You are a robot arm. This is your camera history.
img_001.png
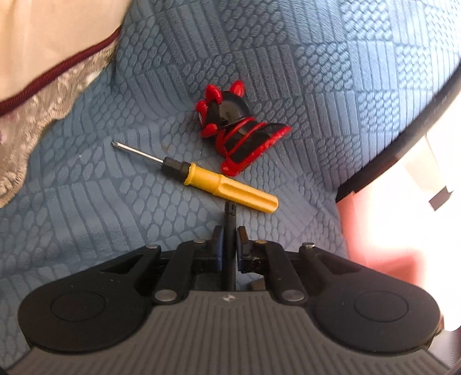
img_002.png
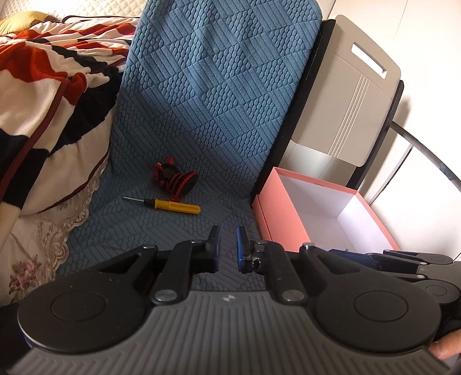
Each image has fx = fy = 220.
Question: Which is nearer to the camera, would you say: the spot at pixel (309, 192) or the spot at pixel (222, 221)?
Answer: spot at pixel (222, 221)

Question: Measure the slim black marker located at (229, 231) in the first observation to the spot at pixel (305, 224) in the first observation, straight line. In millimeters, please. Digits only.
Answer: 132

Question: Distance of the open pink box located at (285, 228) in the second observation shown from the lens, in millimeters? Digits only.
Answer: 385

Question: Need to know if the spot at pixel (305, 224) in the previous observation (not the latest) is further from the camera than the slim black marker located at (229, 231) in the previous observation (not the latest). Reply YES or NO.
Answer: YES

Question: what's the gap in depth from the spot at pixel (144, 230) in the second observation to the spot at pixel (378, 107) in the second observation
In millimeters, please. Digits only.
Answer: 114

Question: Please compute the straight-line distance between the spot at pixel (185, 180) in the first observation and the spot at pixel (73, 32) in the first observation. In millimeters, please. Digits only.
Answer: 156

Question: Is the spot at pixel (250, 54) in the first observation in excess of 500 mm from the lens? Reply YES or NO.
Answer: NO

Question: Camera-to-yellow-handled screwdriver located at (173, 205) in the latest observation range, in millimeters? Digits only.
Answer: 426

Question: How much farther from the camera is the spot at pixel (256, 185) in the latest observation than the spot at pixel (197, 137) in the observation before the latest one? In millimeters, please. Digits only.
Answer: 341

